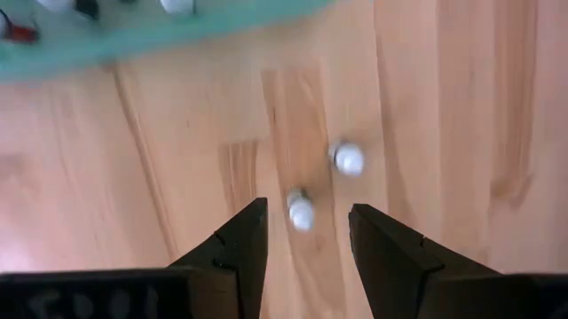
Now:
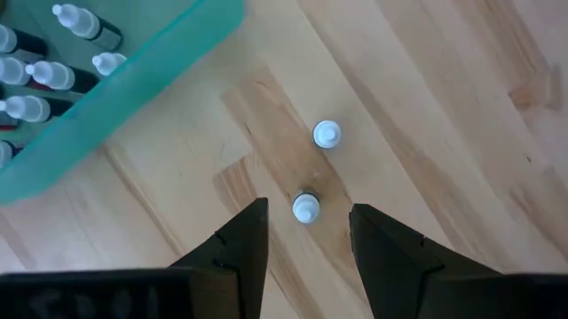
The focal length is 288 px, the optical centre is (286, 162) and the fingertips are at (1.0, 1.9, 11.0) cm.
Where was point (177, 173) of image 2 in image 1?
[185, 126]
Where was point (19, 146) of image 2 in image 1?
[21, 27]
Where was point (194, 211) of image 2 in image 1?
[188, 169]
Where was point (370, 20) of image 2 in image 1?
[426, 73]
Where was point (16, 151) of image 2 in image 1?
[17, 32]
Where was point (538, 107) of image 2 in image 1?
[504, 199]
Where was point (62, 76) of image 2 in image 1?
out of view
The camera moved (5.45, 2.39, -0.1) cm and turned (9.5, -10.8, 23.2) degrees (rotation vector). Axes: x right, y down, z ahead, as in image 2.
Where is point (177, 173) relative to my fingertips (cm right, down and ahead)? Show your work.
In image 1: (185, 126)
Lens distortion: small
Without the rotation = (185, 126) rotated by (-9.5, 10.8, -23.2) degrees = (245, 204)
Disparity in x = 245 - 177 = 68 px
Pixels from centre = 245 - 286 = -41 px
Depth = (focal length * move right - pixels from centre * move ahead) / disparity = (288 * 5.45 - (-41) * (-0.1)) / 68 = (1569.6 - 4.1) / 68 = 1565.5 / 68 = 23.0 cm
Right of the camera = (x - centre x) * depth / focal length = (177 - 286) * 23.0 / 288 = -8.7 cm
Down from the camera = (y - centre y) * depth / focal length = (173 - 162) * 23.0 / 288 = 0.9 cm
From the fingertips = (right, down, depth) - fingertips = (-8.7, 0.9, 23.0) - (1.0, 1.9, 11.0) = (-9.7, -1.0, 12.0) cm
Between the fingers? no
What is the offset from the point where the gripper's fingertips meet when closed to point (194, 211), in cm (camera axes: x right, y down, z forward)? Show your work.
In image 1: (188, 169)
Lens distortion: small
Without the rotation = (188, 169) rotated by (-9.5, 10.8, -23.2) degrees = (262, 242)
Disparity in x = 262 - 194 = 68 px
Pixels from centre = 262 - 286 = -24 px
Depth = (focal length * move right - pixels from centre * move ahead) / disparity = (288 * 5.45 - (-24) * (-0.1)) / 68 = (1569.6 - 2.4) / 68 = 1567.2 / 68 = 23.0 cm
Right of the camera = (x - centre x) * depth / focal length = (194 - 286) * 23.0 / 288 = -7.3 cm
Down from the camera = (y - centre y) * depth / focal length = (211 - 162) * 23.0 / 288 = 3.9 cm
From the fingertips = (right, down, depth) - fingertips = (-7.3, 3.9, 23.0) - (1.0, 1.9, 11.0) = (-8.3, 2.0, 12.0) cm
Between the fingers? no
